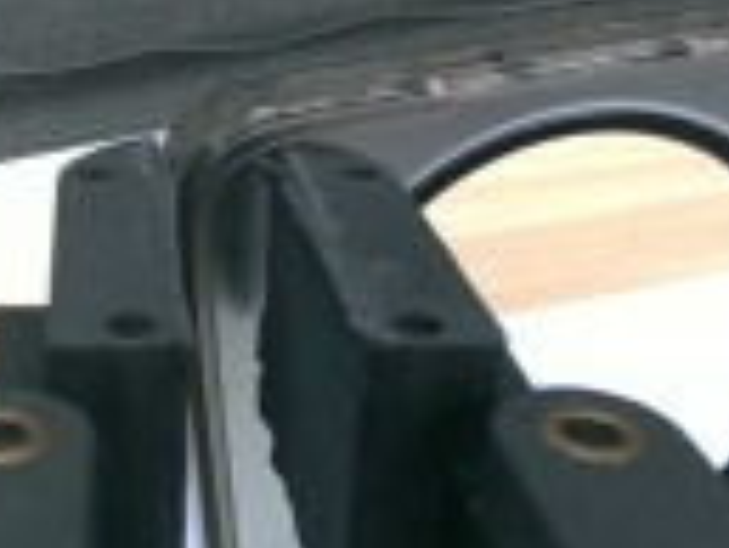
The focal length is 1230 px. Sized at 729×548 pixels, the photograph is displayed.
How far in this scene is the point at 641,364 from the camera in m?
0.284

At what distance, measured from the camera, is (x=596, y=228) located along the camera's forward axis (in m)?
0.339

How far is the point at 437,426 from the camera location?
7.9 centimetres

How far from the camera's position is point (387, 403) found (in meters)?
0.078

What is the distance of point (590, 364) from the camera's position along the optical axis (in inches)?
11.14

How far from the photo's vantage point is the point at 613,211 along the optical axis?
344mm

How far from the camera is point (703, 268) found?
330mm

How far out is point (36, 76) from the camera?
53.16 inches
